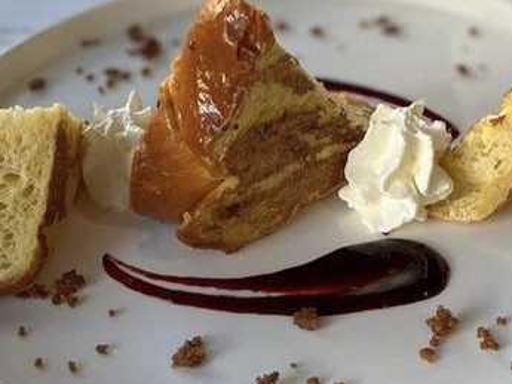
[INFO] the red fruit sauce swirl @ x=306, y=282 long side (centimeters): 11
[INFO] the toasted brioche piece @ x=241, y=131 grasp width (centimeters): 8
